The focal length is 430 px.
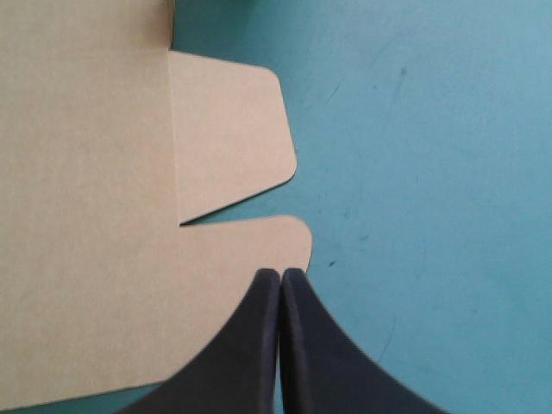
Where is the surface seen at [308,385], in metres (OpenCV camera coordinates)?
(0.005, 0.031, 0.066)

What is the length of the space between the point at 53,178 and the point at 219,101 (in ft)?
0.480

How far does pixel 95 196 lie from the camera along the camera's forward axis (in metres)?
0.322

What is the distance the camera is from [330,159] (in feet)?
1.149

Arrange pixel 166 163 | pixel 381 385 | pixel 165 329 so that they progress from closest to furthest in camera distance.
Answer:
pixel 381 385, pixel 165 329, pixel 166 163

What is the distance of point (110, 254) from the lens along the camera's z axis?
299 mm

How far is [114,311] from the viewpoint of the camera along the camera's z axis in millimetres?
280

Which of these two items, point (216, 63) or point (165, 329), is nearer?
point (165, 329)

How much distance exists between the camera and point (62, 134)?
348mm

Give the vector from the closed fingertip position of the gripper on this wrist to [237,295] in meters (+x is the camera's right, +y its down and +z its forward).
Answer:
(-0.027, 0.041, 0.167)

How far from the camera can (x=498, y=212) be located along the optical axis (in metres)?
0.334

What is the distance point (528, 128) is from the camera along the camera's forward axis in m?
0.379

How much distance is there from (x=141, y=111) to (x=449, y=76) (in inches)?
11.20

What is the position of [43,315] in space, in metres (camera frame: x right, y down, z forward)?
(-0.149, 0.083, 0.276)

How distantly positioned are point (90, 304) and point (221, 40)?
0.266 metres

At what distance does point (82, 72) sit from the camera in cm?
38.3

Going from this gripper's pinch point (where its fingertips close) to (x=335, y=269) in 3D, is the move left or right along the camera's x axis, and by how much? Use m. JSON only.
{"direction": "right", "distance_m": 0.042}

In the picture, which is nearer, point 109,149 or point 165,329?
point 165,329

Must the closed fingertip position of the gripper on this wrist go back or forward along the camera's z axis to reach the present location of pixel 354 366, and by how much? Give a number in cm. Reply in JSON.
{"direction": "back", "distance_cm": 4.9}

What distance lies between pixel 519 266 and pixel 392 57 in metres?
0.219

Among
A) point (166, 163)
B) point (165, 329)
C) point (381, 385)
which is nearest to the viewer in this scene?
point (381, 385)

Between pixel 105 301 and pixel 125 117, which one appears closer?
pixel 105 301

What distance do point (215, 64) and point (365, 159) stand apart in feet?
0.544

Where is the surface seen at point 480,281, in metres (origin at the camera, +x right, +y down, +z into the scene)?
(0.146, 0.067, 0.304)

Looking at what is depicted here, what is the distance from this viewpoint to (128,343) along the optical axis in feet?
0.887

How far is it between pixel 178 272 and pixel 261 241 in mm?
63

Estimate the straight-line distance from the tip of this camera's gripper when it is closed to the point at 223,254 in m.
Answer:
0.186
